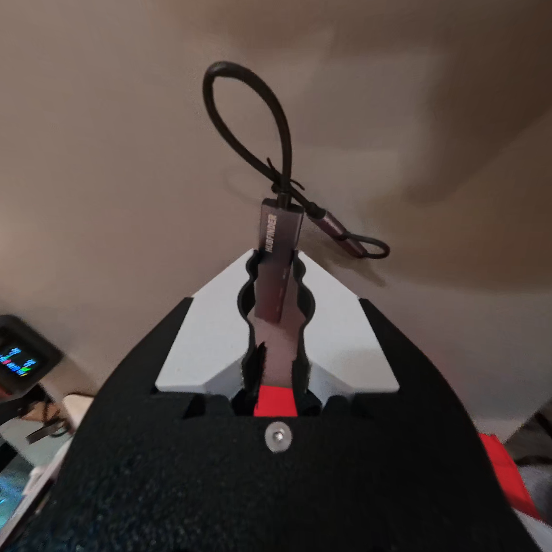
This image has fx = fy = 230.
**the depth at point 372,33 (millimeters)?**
Approximately 110 millimeters.

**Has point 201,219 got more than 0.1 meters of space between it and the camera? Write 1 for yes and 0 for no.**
1

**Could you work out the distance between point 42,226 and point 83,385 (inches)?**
Approximately 8.8 inches.

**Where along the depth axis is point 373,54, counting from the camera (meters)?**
Approximately 0.114 meters.

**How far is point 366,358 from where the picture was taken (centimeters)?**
Approximately 7.1 centimeters.

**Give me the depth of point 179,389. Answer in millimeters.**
Approximately 62 millimeters.

